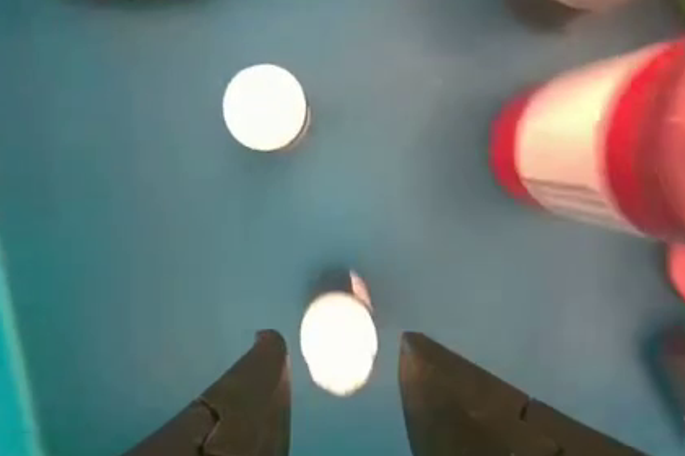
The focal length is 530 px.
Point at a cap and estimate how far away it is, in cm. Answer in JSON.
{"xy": [266, 101], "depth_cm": 10.4}
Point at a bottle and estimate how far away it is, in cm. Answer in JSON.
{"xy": [653, 145], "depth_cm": 7.6}
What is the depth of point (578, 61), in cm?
13.9
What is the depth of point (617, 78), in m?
0.088
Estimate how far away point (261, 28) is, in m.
0.142
